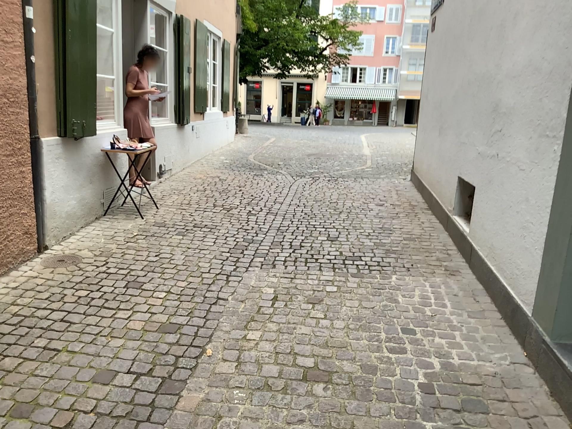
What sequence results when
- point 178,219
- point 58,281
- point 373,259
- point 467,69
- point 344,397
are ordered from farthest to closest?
point 178,219 → point 467,69 → point 373,259 → point 58,281 → point 344,397

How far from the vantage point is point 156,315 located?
2844mm

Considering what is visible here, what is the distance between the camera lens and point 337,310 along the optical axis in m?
2.97

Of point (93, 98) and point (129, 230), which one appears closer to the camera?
point (93, 98)

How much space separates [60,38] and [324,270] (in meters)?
2.74

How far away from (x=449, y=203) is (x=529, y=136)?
207 centimetres

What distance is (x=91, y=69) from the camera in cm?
394

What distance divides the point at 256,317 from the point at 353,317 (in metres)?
0.58

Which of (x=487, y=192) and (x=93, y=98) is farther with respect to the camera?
(x=93, y=98)

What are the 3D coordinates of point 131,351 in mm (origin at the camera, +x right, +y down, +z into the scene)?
(-777, 707, 2465)

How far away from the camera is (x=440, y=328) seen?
9.12ft

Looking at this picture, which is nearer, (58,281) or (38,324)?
(38,324)

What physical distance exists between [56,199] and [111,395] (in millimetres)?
2199

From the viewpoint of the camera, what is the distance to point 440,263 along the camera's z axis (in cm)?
384

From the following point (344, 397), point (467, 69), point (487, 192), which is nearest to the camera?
point (344, 397)

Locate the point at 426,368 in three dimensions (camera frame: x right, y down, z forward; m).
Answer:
(0.73, 0.77, 2.38)

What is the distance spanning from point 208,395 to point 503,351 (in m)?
1.59

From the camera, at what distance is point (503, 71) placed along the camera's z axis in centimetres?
328

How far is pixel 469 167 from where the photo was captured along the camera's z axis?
157 inches

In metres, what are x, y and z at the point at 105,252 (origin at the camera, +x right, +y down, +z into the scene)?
(-1.41, 0.30, 3.78)

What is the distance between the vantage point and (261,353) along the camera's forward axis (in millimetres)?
2480

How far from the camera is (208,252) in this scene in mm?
3955

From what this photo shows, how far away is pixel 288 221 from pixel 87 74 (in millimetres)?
2318
